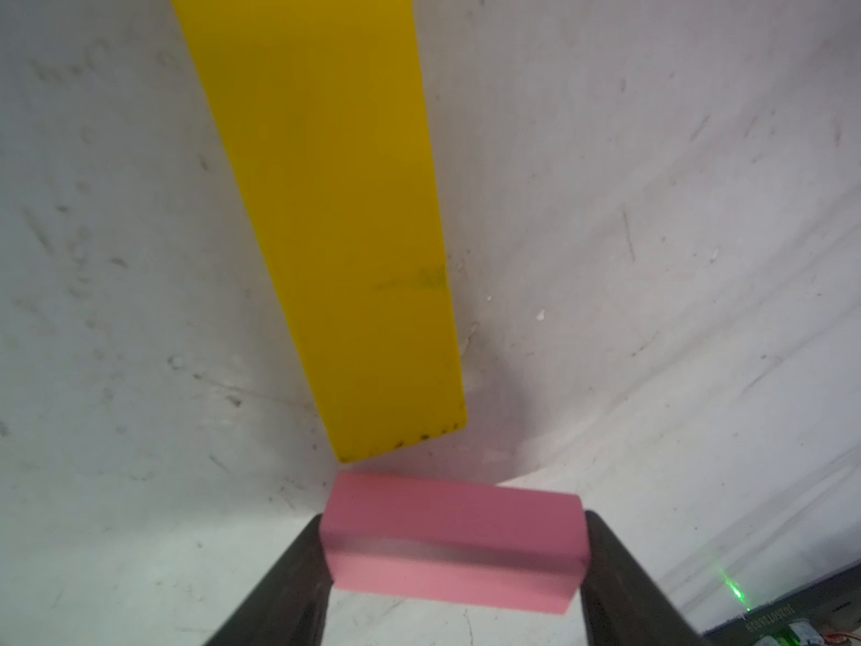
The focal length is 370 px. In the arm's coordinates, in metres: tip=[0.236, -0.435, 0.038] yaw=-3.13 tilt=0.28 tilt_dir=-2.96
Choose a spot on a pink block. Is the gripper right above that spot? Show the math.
Pink block: pixel (452, 541)
Where the gripper would land: (457, 534)
Gap right in the picture ≈ -0.004 m
Gap up in the picture ≈ 0.010 m
Picture right, in the arm's axes = (cos(yaw), sin(yaw)) = (cos(-3.13), sin(-3.13)) = (-1.000, -0.012)
Picture up, in the arm's axes = (-sin(yaw), cos(yaw)) = (0.012, -1.000)
Move = gap right × picture right + gap up × picture up = -0.004 × (-1.000, -0.012) + 0.010 × (0.012, -1.000) = (0.004, -0.010) m
New position = tip + move = (0.236, -0.435) + (0.004, -0.010) = (0.240, -0.445) m
Length of the move = √(0.004² + (-0.010)²) = 0.011 m
Lined up (within 0.02 m)? 0.011 < 0.02, so yes
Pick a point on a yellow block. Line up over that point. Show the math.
Yellow block: pixel (338, 229)
Where the gripper would land: (457, 534)
Gap right in the picture ≈ -0.020 m
Gap up in the picture ≈ 0.073 m
Picture right, in the arm's axes = (cos(yaw), sin(yaw)) = (cos(-3.13), sin(-3.13)) = (-1.000, -0.012)
Picture up, in the arm's axes = (-sin(yaw), cos(yaw)) = (0.012, -1.000)
Move = gap right × picture right + gap up × picture up = -0.020 × (-1.000, -0.012) + 0.073 × (0.012, -1.000) = (0.021, -0.073) m
New position = tip + move = (0.236, -0.435) + (0.021, -0.073) = (0.257, -0.508) m
Length of the move = √(0.021² + (-0.073)²) = 0.076 m
Lined up already (within 0.02 m)? 0.076 ≥ 0.02, so no
